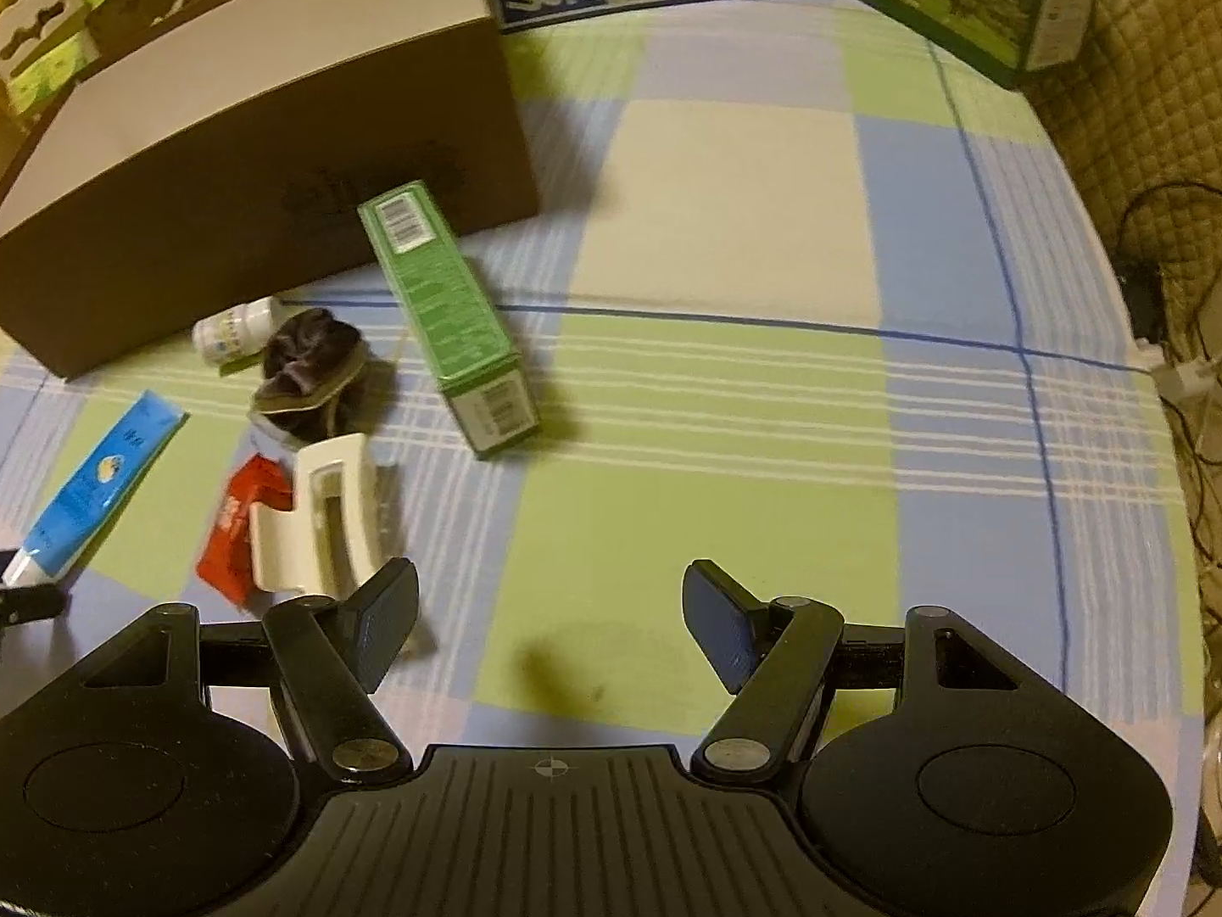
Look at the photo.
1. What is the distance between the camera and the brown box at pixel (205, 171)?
It's about 24.8 centimetres away.
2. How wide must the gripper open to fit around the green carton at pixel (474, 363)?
Roughly 3.0 centimetres.
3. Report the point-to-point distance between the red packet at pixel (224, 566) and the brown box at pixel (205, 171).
About 17.8 centimetres, straight-line.
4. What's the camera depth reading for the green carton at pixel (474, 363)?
Somewhere near 21.5 centimetres.
